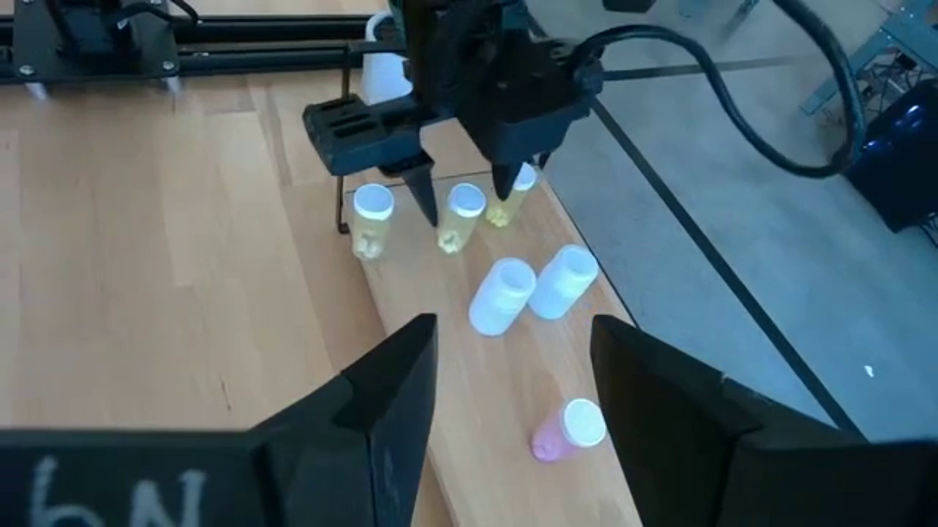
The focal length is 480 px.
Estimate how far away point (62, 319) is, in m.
0.332
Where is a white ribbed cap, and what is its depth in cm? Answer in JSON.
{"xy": [373, 199], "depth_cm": 32.4}
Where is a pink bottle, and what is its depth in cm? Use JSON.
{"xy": [572, 432], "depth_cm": 26.7}
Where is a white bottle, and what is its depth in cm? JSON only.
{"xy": [572, 271], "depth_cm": 33.4}
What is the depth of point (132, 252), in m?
0.372
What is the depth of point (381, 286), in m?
0.358
